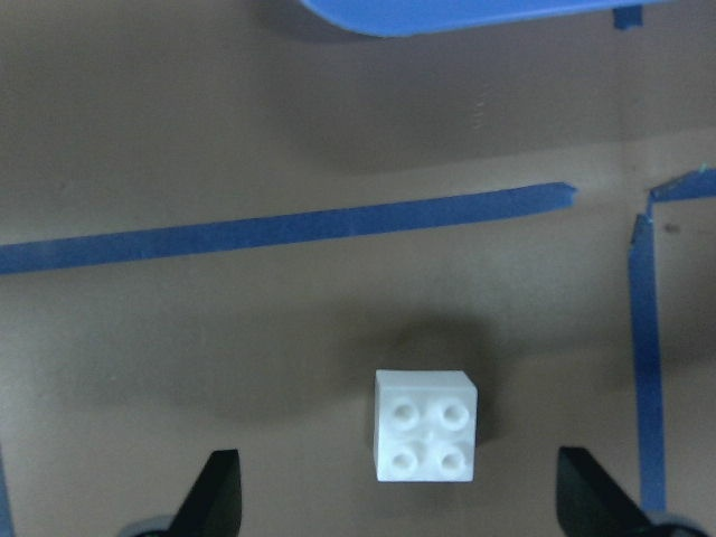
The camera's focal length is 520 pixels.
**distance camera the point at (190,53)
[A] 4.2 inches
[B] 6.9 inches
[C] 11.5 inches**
B

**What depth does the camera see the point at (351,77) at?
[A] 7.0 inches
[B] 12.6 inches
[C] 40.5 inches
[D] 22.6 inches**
A

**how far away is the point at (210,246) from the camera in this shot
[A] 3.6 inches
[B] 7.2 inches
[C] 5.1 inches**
B

